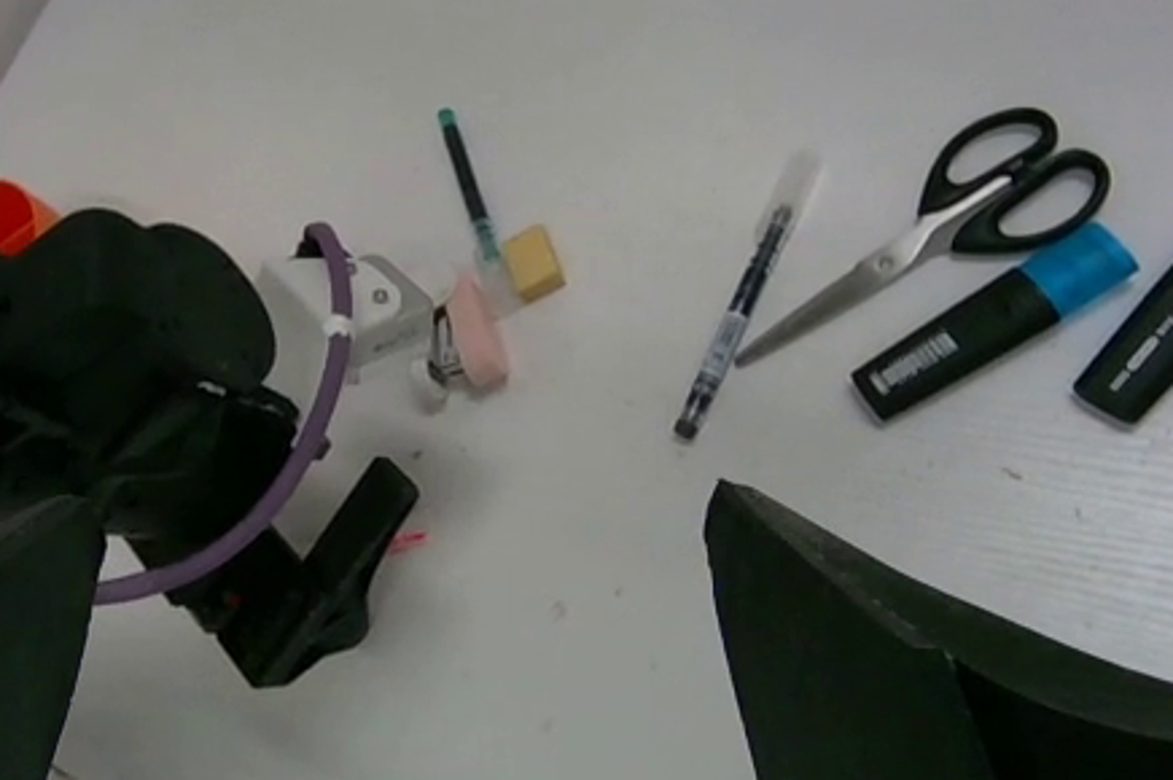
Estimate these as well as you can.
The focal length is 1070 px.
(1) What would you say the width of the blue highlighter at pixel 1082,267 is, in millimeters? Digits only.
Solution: 24
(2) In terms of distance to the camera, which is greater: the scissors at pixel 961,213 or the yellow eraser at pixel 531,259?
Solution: yellow eraser
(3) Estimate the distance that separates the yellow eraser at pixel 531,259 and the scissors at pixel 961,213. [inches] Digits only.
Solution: 7.4
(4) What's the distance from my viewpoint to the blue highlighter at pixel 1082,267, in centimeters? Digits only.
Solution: 38.4
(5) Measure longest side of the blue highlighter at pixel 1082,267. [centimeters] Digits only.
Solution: 10.6
